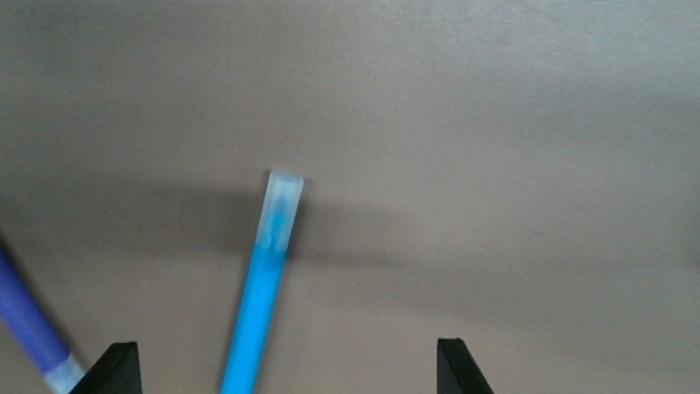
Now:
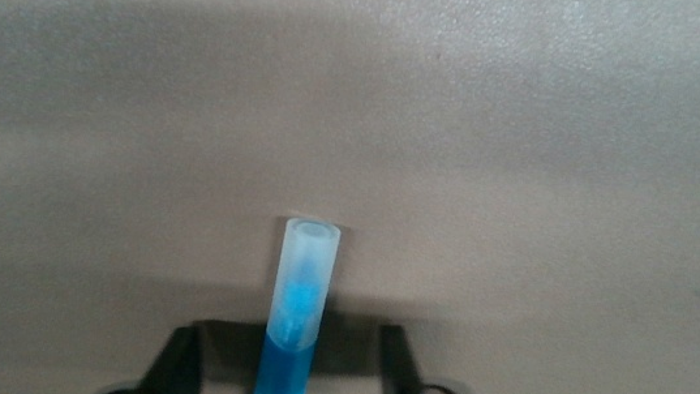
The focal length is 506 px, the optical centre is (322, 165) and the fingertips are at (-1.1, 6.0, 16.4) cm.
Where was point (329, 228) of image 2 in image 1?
[296, 178]
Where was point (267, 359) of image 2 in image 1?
[255, 257]
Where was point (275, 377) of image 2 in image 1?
[260, 267]
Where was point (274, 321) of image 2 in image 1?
[260, 235]
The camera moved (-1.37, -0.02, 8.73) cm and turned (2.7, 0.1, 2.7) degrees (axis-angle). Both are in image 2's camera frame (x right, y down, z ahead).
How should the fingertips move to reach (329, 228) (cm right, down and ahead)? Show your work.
Same point in image 1: (296, 178)
Lens distortion: small
With the camera's turn undone = (296, 178) rotated by (-2.7, -0.1, -2.7) degrees = (296, 203)
Parallax in x = 296 - 329 = -33 px
Pixels from centre = 296 - 322 = -26 px
Depth = (focal length * move right - pixels from centre * move ahead) / parallax = (506 * (-1.37) - (-26) * 8.73) / (-33) = (-693.22 - (-226.98)) / (-33) = -466.24 / (-33) = 14.1 cm
Right of the camera = (x - centre x) * depth / focal length = (329 - 322) * 14.1 / 506 = 0.2 cm
Down from the camera = (y - centre y) * depth / focal length = (228 - 165) * 14.1 / 506 = 1.8 cm
Offset = (right, down, depth) - fingertips = (0.2, 1.8, 14.1) - (-1.1, 6.0, 16.4) = (1.3, -4.2, -2.3) cm
Between the fingers? no
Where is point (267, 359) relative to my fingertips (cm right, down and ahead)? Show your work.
Same point in image 1: (255, 257)
Lens distortion: small
With the camera's turn undone = (255, 257) rotated by (-2.7, -0.1, -2.7) degrees = (258, 285)
Parallax in y = 285 - 359 = -74 px
Pixels from centre = 285 - 165 = 120 px
Depth = (focal length * move down - pixels from centre * move ahead) / parallax = (506 * (-0.02) - 120 * 8.73) / (-74) = (-10.12 - 1047.6) / (-74) = -1057.72 / (-74) = 14.3 cm
Right of the camera = (x - centre x) * depth / focal length = (267 - 322) * 14.3 / 506 = -1.6 cm
Down from the camera = (y - centre y) * depth / focal length = (359 - 165) * 14.3 / 506 = 5.5 cm
Offset = (right, down, depth) - fingertips = (-1.6, 5.5, 14.3) - (-1.1, 6.0, 16.4) = (-0.5, -0.5, -2.1) cm
Between the fingers? yes
